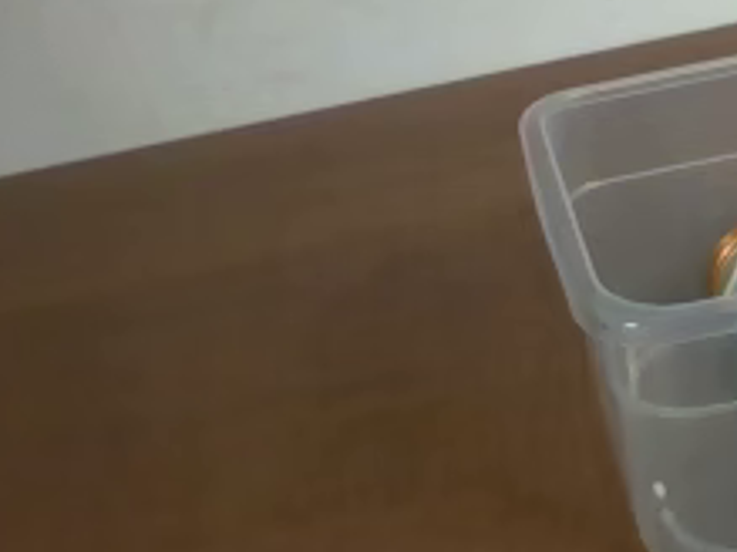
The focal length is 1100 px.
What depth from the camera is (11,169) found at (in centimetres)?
65.9

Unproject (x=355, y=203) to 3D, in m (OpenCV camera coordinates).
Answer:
(-0.005, -0.036, 0.532)

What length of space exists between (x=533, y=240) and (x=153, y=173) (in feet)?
0.796

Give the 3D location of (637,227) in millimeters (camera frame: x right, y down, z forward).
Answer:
(92, -17, 366)

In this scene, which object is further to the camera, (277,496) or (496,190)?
(496,190)

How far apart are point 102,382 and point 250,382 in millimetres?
65

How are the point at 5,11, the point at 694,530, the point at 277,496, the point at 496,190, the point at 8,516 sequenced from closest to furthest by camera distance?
the point at 694,530
the point at 277,496
the point at 8,516
the point at 496,190
the point at 5,11

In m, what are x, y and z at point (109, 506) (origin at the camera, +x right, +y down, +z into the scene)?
(-0.086, 0.077, 0.388)

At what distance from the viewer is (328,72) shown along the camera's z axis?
0.631 metres

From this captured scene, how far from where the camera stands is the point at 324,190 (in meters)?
0.550

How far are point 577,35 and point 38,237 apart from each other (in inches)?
12.36

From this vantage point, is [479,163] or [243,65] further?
[243,65]

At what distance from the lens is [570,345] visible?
398 mm

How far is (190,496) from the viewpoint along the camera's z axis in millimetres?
380

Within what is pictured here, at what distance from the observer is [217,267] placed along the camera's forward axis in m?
0.508

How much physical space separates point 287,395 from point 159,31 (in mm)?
282

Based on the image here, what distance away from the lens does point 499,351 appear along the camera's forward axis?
40.7cm

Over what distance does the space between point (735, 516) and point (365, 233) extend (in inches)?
10.09

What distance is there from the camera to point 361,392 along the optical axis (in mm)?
405

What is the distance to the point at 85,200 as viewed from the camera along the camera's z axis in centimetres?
60.2

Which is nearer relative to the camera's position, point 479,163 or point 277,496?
point 277,496

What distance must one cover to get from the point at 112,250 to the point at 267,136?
0.122m

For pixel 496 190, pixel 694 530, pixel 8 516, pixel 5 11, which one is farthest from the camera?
pixel 5 11
